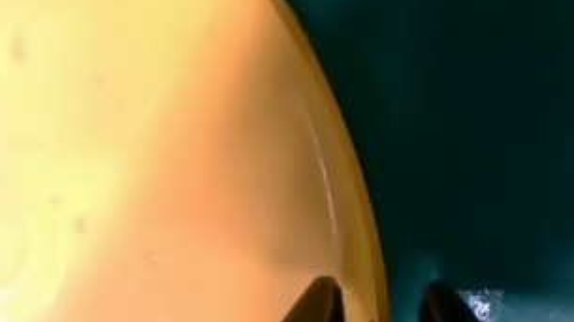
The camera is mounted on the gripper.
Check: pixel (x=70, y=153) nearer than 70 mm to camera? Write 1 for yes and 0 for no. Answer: 0
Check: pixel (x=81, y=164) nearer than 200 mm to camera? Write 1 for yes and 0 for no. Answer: 1
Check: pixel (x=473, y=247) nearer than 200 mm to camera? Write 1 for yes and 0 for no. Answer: 1
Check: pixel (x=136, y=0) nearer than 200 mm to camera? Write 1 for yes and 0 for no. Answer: 1
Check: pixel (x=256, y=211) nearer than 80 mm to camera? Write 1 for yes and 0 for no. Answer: 0
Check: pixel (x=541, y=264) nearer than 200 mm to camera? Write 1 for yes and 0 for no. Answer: 1
